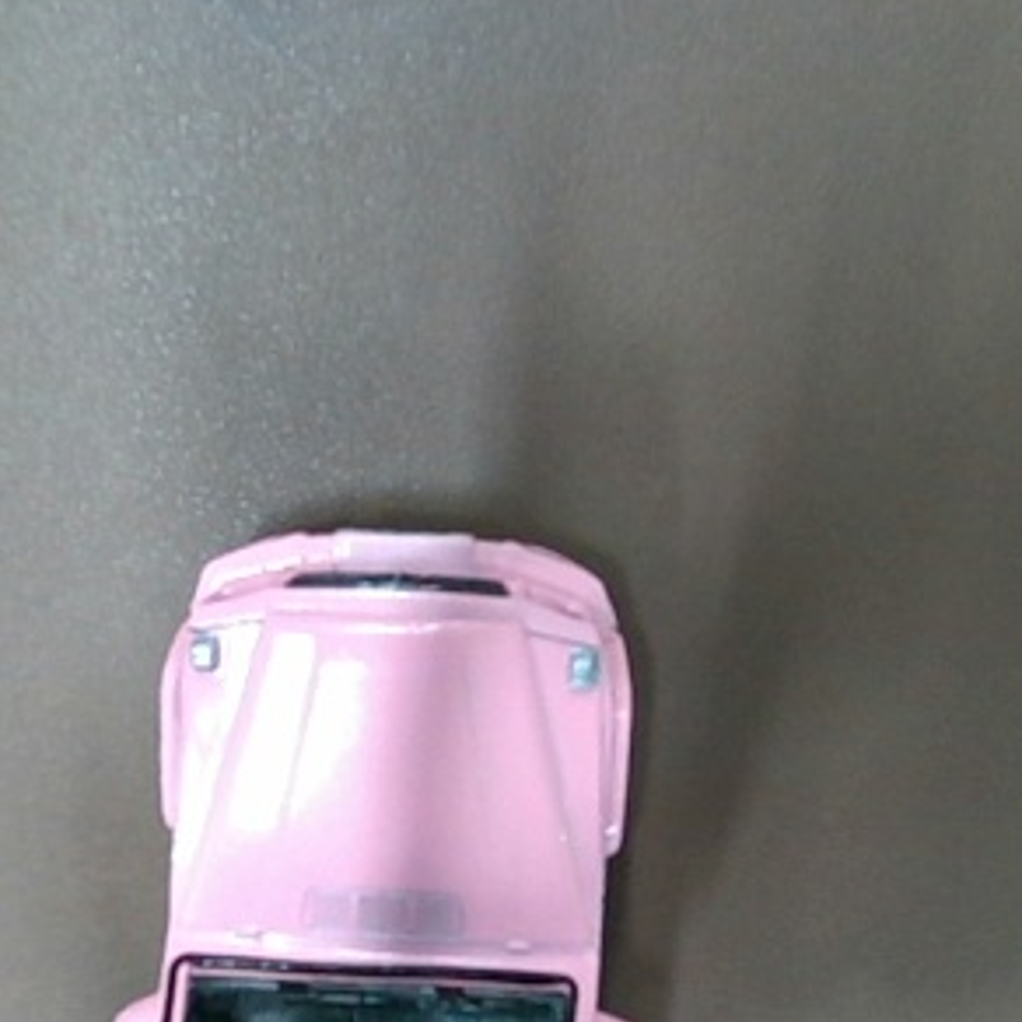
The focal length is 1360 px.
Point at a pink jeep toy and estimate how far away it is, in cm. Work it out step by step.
Position in the image: (397, 712)
Opposite edges: (164, 816), (619, 836)
Span in pixels = √((619 - 164)² + (836 - 816)²) = 455 px
True span ≈ 4.9 cm
Depth = focal length · true span / span in pixels = 1360 · 4.9 / 455 = 14.6 cm
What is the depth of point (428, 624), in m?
0.140
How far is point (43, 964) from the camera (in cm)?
17.8
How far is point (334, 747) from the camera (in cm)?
14.1
